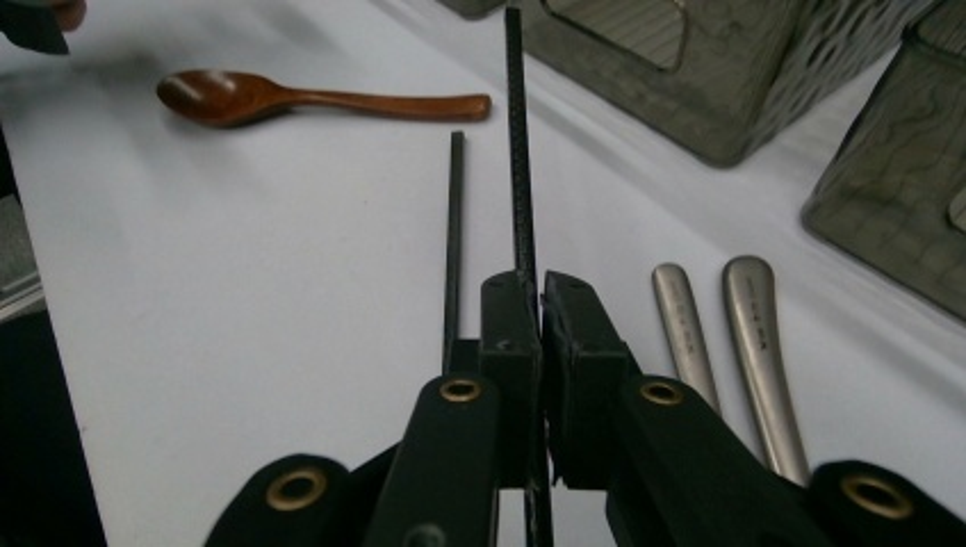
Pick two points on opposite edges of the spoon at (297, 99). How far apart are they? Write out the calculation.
True size ≈ 17.6 cm
Edges: (160, 99), (488, 99)
Size in the image = 488 - 160 = 328 px
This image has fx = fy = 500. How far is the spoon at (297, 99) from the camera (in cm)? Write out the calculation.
Distance from the camera = focal length * true size / size in the image = 500 * 17.6 / 328 = 26.8 cm
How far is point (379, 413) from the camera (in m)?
0.170
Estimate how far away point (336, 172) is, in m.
0.242
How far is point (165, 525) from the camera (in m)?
0.159
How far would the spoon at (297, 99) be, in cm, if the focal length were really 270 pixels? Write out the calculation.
Distance from the camera = focal length * true size / size in the image = 270 * 17.6 / 328 = 14.5 cm
